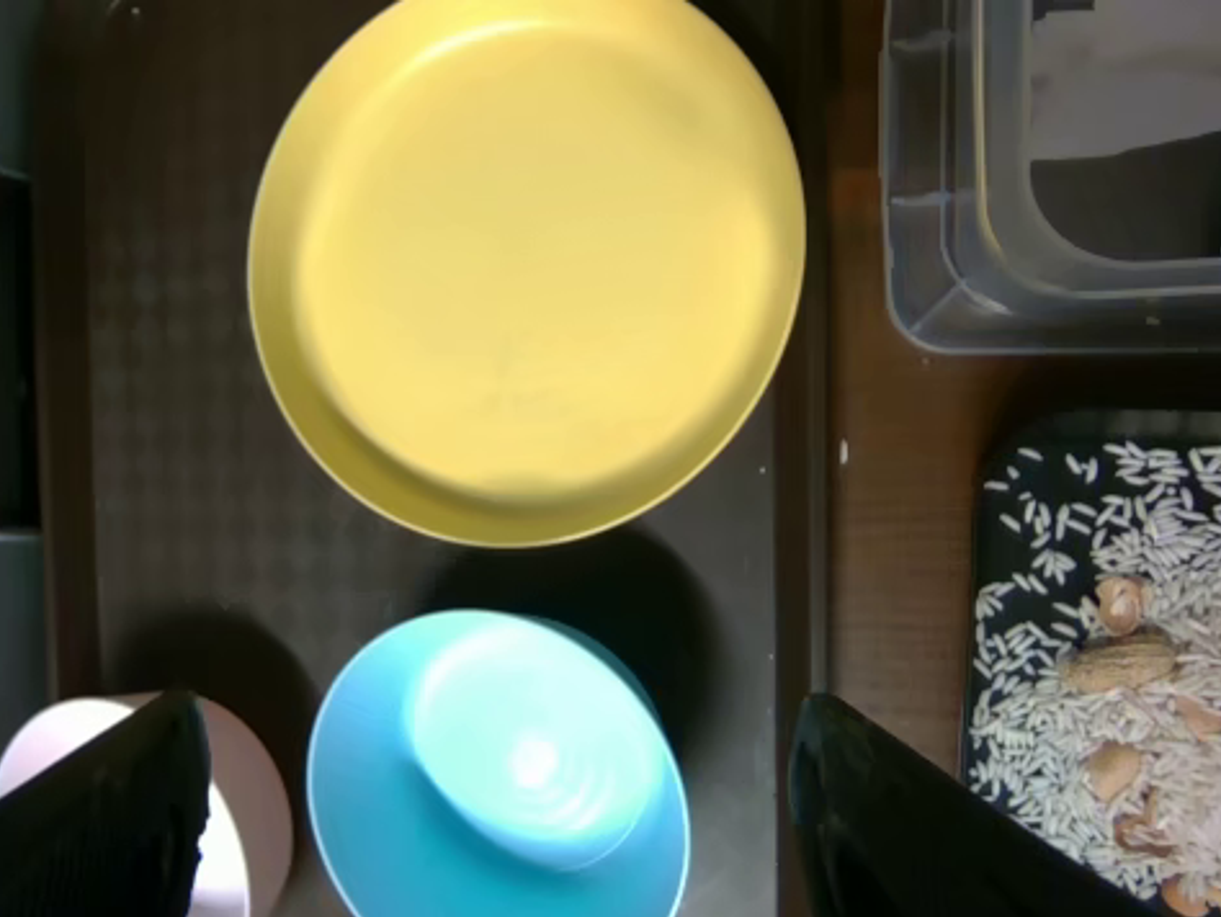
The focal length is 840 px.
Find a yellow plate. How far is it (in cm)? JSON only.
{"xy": [529, 222], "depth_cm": 27.7}
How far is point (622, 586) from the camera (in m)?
0.275
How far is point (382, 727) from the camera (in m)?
0.286
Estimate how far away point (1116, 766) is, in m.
0.227
